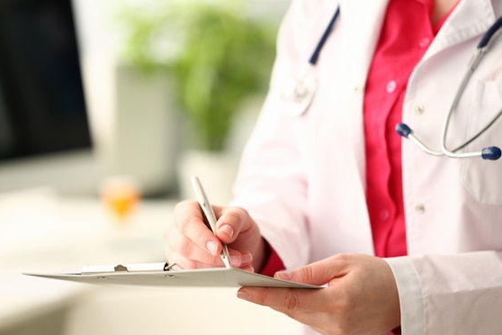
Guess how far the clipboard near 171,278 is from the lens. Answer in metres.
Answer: Around 1.148 m
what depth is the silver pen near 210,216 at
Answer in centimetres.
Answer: Around 126.5 cm
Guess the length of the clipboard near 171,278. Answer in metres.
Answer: Around 0.306 m
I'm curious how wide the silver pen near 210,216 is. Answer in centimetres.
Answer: Around 1.1 cm
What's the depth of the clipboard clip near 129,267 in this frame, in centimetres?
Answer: Around 118.9 cm
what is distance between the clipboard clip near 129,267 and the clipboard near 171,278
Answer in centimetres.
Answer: Around 6.2 cm
